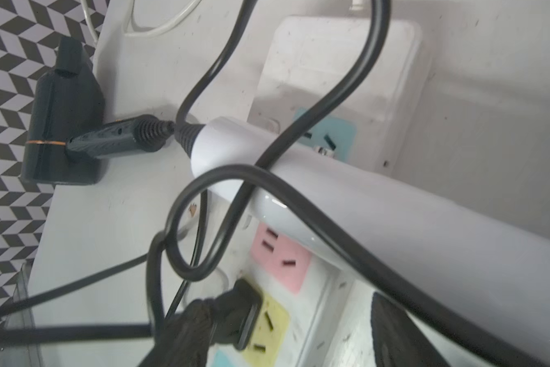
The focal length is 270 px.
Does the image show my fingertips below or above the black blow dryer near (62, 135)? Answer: Below
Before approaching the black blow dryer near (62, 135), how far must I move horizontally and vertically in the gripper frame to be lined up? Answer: 22.4 cm left, 2.9 cm down
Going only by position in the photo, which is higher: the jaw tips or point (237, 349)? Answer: The jaw tips
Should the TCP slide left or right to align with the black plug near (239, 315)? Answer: Left
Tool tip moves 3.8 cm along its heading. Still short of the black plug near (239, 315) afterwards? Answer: No
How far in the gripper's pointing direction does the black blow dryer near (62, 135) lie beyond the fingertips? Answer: 20.6 cm
